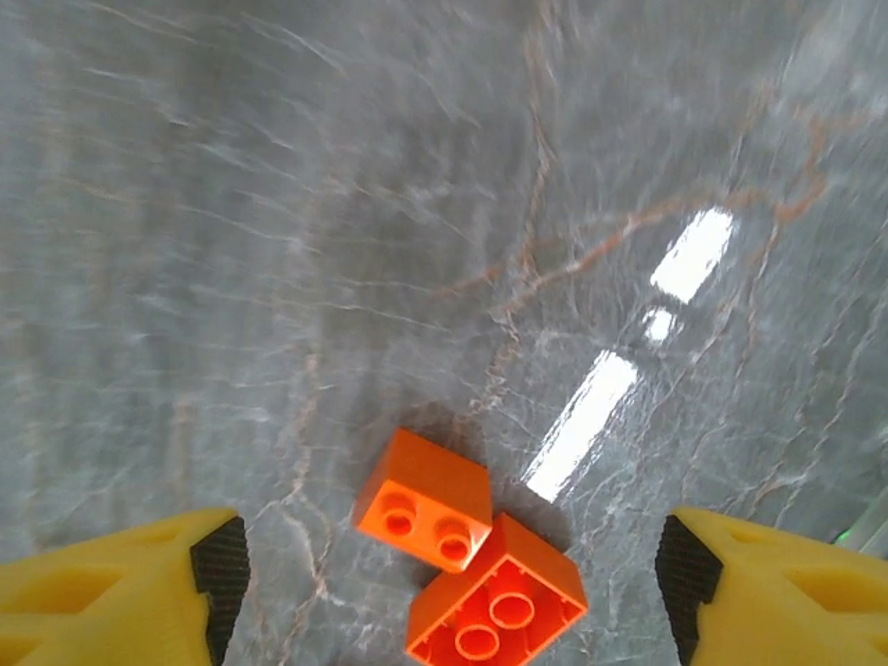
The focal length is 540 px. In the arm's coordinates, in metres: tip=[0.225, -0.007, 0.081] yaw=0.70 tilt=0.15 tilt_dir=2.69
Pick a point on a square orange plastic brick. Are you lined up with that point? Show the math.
Square orange plastic brick: at (497, 608)
Going straight down, the gripper lands at: (466, 375)
Error right in the picture ~ 0.011 m
Error up in the picture ~ -0.067 m
Picture right, in the arm's axes = (cos(yaw), sin(yaw)) = (cos(0.70), sin(0.70)) = (0.765, 0.644)
Picture up, in the arm's axes = (-sin(yaw), cos(yaw)) = (-0.644, 0.765)
Move = error right * picture right + error up * picture up = 0.011 * (0.765, 0.644) + (-0.067) * (-0.644, 0.765) = (0.052, -0.044) m
Target = tip + move = (0.225, -0.007) + (0.052, -0.044) = (0.277, -0.051) m
Distance to move = sqrt(0.052**2 + (-0.044)**2) = 0.068 m
Lined up (within 0.02 m)? 0.068 >= 0.02, so no
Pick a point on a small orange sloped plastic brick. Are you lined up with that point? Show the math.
Small orange sloped plastic brick: at (421, 502)
Going straight down, the gripper lands at: (466, 375)
Error right in the picture ~ -0.011 m
Error up in the picture ~ -0.025 m
Picture right, in the arm's axes = (cos(yaw), sin(yaw)) = (cos(0.70), sin(0.70)) = (0.765, 0.644)
Picture up, in the arm's axes = (-sin(yaw), cos(yaw)) = (-0.644, 0.765)
Move = error right * picture right + error up * picture up = -0.011 * (0.765, 0.644) + (-0.025) * (-0.644, 0.765) = (0.008, -0.026) m
Target = tip + move = (0.225, -0.007) + (0.008, -0.026) = (0.233, -0.033) m
Distance to move = sqrt(0.008**2 + (-0.026)**2) = 0.027 m
Lined up (within 0.02 m)? 0.027 >= 0.02, so no
